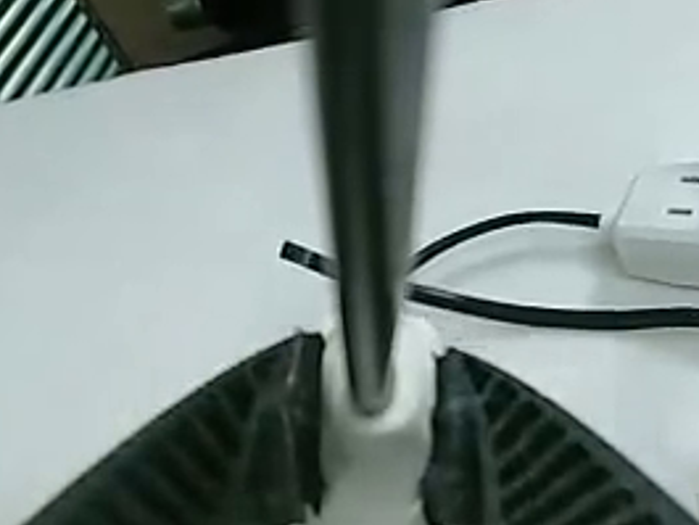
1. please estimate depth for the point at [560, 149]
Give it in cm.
37.1 centimeters
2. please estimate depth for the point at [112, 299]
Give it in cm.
40.9 centimeters
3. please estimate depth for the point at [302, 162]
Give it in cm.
42.4 centimeters
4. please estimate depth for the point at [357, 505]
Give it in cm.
12.9 centimeters
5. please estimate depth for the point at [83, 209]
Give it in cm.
45.9 centimeters
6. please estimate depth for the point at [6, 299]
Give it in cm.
43.4 centimeters
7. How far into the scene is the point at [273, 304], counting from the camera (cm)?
37.2 centimeters
